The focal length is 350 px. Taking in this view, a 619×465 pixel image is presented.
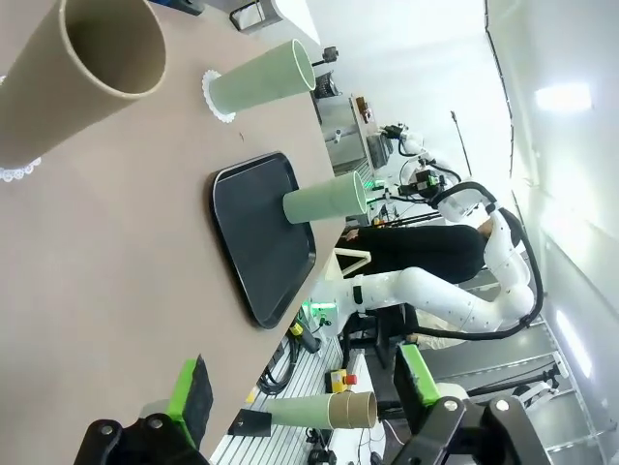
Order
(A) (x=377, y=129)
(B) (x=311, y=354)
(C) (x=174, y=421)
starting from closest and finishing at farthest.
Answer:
(C) (x=174, y=421)
(B) (x=311, y=354)
(A) (x=377, y=129)

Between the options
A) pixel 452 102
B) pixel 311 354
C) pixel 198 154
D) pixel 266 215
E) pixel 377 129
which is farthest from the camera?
pixel 452 102

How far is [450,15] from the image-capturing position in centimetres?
240.1

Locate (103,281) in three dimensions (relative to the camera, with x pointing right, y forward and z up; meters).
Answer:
(-0.192, 0.291, -0.042)

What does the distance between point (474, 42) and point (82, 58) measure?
322.7cm

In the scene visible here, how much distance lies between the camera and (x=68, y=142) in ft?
0.887

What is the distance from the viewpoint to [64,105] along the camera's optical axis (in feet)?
0.482

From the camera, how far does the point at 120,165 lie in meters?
0.334

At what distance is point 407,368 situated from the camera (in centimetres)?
11.8

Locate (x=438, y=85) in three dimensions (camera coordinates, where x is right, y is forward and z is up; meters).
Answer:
(1.153, 2.744, 1.325)

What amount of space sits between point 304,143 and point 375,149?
1521mm

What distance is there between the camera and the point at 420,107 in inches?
113.23

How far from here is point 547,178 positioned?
3.090 m

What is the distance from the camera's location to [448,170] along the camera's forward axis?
2.193m

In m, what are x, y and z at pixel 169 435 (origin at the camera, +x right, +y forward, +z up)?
(-0.039, 0.083, -0.056)

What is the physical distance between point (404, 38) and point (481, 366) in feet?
10.780

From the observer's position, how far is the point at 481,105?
9.076ft

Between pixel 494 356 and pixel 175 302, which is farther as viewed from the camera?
pixel 494 356

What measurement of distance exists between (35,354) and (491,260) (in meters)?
1.137

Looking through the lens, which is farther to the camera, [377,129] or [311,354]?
[377,129]

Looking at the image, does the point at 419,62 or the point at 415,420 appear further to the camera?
the point at 419,62

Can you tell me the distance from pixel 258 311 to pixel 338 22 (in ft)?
9.357

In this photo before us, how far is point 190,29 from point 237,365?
0.535 meters
